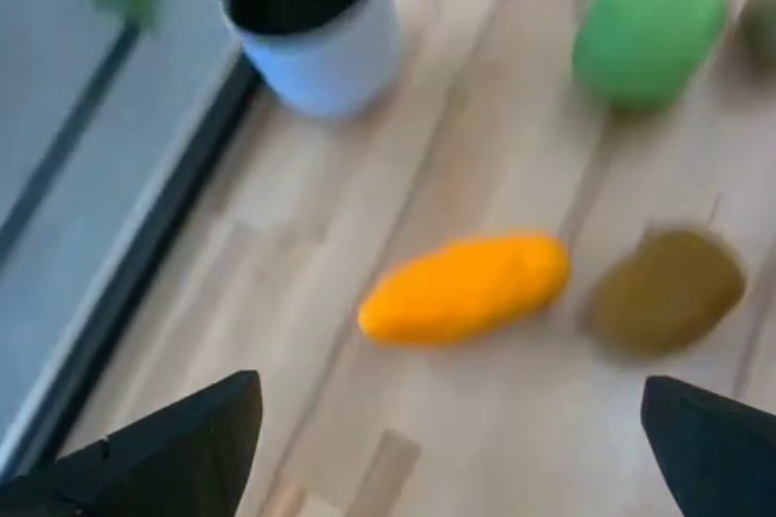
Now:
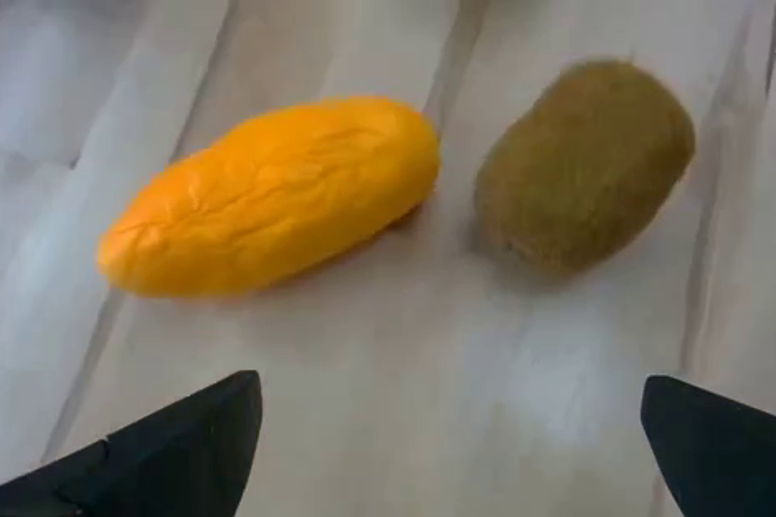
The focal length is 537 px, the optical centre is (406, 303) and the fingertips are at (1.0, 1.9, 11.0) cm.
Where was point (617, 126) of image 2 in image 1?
[688, 280]
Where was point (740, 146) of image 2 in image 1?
out of view
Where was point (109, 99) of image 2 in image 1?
[347, 200]
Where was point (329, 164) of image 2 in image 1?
[503, 277]
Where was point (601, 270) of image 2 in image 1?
[672, 356]
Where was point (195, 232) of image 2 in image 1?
[423, 310]
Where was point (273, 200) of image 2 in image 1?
[468, 296]
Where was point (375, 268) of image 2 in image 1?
[519, 338]
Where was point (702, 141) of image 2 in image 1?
[762, 271]
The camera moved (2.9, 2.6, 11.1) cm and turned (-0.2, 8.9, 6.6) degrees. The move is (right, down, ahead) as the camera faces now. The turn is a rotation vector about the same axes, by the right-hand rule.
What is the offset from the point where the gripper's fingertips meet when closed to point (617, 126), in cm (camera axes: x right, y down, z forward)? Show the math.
Match in image 1: (688, 280)
Lens distortion: small
With the camera's turn undone = (688, 280) rotated by (0.2, -8.9, -6.6) degrees = (585, 254)
Disparity in y = 254 - 126 = 128 px
Pixels from centre = 254 - 303 = -49 px
Depth = (focal length * move down - pixels from centre * move ahead) / disparity = (537 * 2.6 - (-49) * 11.1) / 128 = (1396.2 - (-543.9)) / 128 = 1940.1 / 128 = 15.2 cm
Right of the camera = (x - centre x) * depth / focal length = (617 - 406) * 15.2 / 537 = 6.0 cm
Down from the camera = (y - centre y) * depth / focal length = (126 - 303) * 15.2 / 537 = -5.0 cm
Offset = (right, down, depth) - fingertips = (6.0, -5.0, 15.2) - (1.0, 1.9, 11.0) = (5.0, -6.9, 4.2) cm
Between the fingers? no
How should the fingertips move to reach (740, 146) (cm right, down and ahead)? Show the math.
Match in image 1: out of view, so can't triangulate
Depth ~ 21.0 cm
Right of the camera ~ 13.3 cm
Down from the camera ~ -6.2 cm
Offset = (right, down, depth) - fingertips = (13.3, -6.2, 21.0) - (1.0, 1.9, 11.0) = (12.3, -8.1, 10.0) cm
Between the fingers? no
